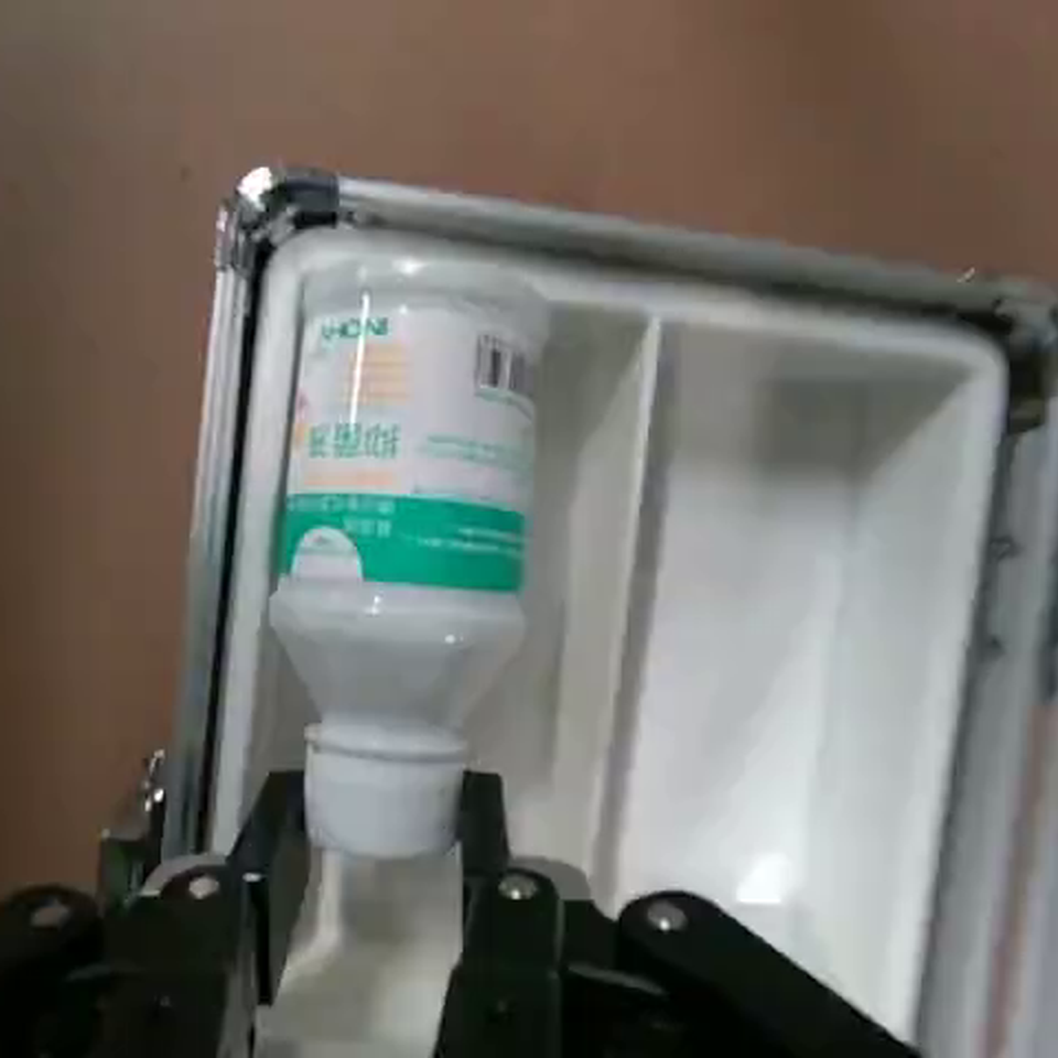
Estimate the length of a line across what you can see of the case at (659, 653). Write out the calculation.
Actual size ≈ 14.5 cm
Edges: (620, 903), (725, 239)
Size in the image = √((725 - 620)² + (903 - 239)²) = 672 px
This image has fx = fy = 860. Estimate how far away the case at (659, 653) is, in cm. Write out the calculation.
Distance from the camera = focal length × actual size / size in the image = 860 × 14.5 / 672 = 18.6 cm
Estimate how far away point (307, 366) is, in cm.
14.8
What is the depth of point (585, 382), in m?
0.173
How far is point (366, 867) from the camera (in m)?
0.188
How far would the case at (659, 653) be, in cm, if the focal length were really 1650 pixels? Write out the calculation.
Distance from the camera = focal length × actual size / size in the image = 1650 × 14.5 / 672 = 35.6 cm
